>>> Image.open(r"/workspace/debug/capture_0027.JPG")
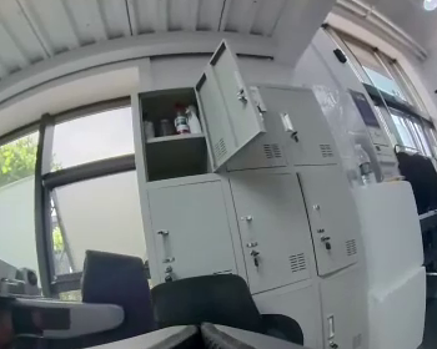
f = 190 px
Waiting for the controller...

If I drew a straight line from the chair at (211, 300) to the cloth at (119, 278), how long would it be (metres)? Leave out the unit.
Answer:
0.361
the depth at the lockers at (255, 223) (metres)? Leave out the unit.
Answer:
0.668
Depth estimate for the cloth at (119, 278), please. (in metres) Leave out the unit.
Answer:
0.151
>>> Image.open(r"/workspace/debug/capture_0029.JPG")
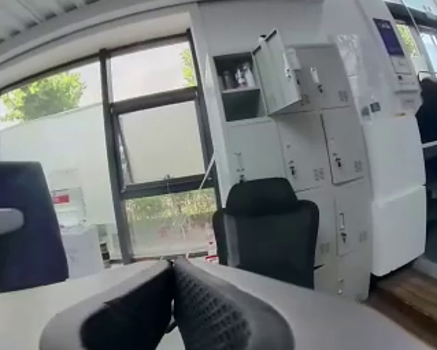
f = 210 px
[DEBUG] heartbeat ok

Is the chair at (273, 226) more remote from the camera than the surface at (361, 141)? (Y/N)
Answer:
N
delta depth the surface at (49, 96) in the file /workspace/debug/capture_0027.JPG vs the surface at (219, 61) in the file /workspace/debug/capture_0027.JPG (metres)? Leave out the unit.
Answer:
0.608
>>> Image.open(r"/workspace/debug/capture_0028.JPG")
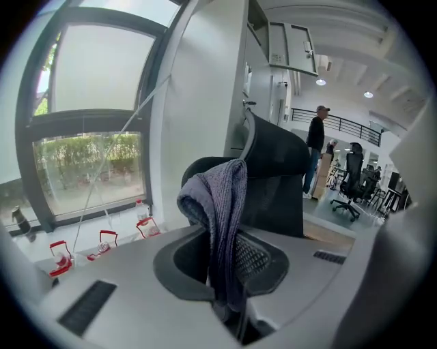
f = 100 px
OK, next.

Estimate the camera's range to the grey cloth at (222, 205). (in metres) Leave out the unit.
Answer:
0.088
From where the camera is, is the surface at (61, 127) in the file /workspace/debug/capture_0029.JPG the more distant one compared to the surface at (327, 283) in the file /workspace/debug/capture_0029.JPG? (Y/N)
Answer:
Y
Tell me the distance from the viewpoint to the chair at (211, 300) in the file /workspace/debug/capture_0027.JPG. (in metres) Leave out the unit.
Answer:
0.418
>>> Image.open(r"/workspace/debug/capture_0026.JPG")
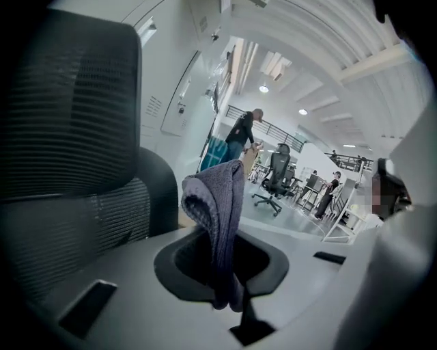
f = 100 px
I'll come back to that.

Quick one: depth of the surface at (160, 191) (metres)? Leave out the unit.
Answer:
0.157
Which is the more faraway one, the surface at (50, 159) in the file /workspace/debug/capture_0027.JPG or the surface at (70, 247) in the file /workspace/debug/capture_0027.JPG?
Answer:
surface at (50, 159) in the file /workspace/debug/capture_0027.JPG
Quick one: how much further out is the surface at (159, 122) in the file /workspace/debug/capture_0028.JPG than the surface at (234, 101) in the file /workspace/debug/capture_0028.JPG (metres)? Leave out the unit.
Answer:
0.269
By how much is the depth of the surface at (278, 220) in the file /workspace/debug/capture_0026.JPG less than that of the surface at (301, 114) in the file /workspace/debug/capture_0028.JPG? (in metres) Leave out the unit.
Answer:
3.349
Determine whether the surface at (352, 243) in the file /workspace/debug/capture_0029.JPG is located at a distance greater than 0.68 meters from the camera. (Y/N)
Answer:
Y
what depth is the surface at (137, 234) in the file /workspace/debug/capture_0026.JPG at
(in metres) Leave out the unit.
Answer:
0.129
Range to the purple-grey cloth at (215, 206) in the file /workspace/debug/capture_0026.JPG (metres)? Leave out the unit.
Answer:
0.082
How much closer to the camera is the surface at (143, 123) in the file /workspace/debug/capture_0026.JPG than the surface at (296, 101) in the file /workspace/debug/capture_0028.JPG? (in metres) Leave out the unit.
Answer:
4.372
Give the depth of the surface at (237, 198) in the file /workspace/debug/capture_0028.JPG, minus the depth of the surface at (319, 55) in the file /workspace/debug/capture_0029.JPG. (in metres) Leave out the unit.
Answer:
-1.183
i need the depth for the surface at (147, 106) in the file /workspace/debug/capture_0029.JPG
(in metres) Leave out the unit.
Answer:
1.872
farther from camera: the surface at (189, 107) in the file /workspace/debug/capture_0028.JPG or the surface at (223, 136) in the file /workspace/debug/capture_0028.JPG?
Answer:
surface at (189, 107) in the file /workspace/debug/capture_0028.JPG
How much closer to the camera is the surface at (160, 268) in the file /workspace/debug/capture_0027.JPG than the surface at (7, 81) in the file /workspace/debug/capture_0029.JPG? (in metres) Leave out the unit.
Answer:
1.050
